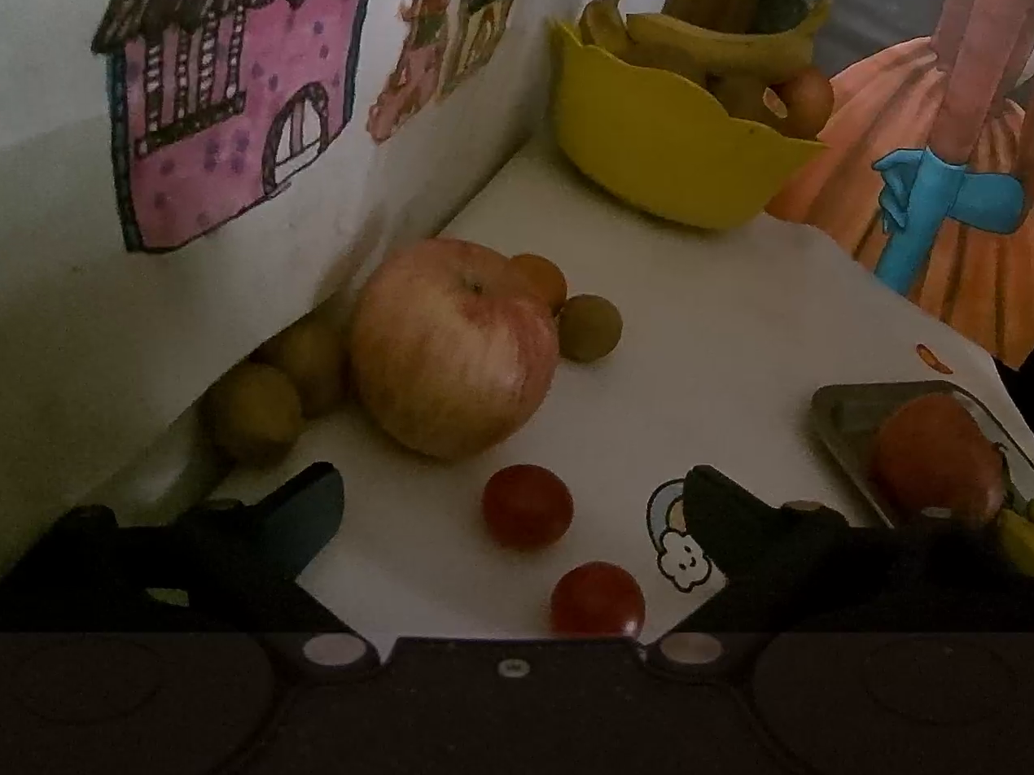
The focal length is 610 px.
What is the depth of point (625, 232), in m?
0.382
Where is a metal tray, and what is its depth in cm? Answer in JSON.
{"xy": [848, 414], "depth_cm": 27.9}
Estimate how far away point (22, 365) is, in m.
0.071
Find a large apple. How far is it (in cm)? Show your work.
Location: (455, 341)
Opposite edges: (383, 263), (514, 431)
Size in the image = sqrt((514 - 383)**2 + (431 - 263)**2) = 213 px
Physical size ~ 6.1 cm
Distance = focal length * physical size / size in the image = 610 * 6.1 / 213 = 17.5 cm
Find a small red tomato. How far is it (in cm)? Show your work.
Location: (527, 506)
Opposite edges: (482, 507), (573, 507)
Size in the image = 573 - 482 = 91 px
Physical size ~ 2.6 cm
Distance = focal length * physical size / size in the image = 610 * 2.6 / 91 = 17.4 cm
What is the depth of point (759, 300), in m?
0.372
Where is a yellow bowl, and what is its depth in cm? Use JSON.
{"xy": [650, 135], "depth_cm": 35.4}
